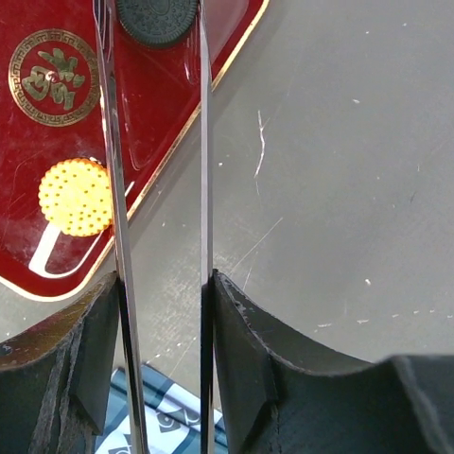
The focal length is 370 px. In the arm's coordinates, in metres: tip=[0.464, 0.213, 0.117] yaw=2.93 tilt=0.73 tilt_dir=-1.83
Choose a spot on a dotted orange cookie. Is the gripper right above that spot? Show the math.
Dotted orange cookie: pixel (75, 196)
Spot straight below the gripper: (161, 240)
Gap right in the picture ≈ -0.052 m
Gap up in the picture ≈ 0.030 m
Picture right, in the arm's axes = (cos(yaw), sin(yaw)) = (cos(2.93), sin(2.93)) = (-0.978, 0.210)
Picture up, in the arm's axes = (-sin(yaw), cos(yaw)) = (-0.210, -0.978)
Move = gap right · picture right + gap up · picture up = -0.052 · (-0.978, 0.210) + 0.030 · (-0.210, -0.978) = (0.045, -0.040) m
Target = tip + move = (0.464, 0.213) + (0.045, -0.040) = (0.509, 0.173) m
Length of the move = √(0.045² + (-0.040)²) = 0.060 m
Lined up (within 0.02 m)? 0.060 ≥ 0.02, so no
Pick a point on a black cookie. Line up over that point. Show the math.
Black cookie: pixel (157, 24)
Spot straight below the gripper: (161, 240)
Gap right in the picture ≈ -0.002 m
Gap up in the picture ≈ 0.125 m
Picture right, in the arm's axes = (cos(yaw), sin(yaw)) = (cos(2.93), sin(2.93)) = (-0.978, 0.210)
Picture up, in the arm's axes = (-sin(yaw), cos(yaw)) = (-0.210, -0.978)
Move = gap right · picture right + gap up · picture up = -0.002 · (-0.978, 0.210) + 0.125 · (-0.210, -0.978) = (-0.024, -0.123) m
Target = tip + move = (0.464, 0.213) + (-0.024, -0.123) = (0.440, 0.090) m
Length of the move = √((-0.024)² + (-0.123)²) = 0.125 m
Lined up before moving (within 0.02 m)? 0.125 ≥ 0.02, so no
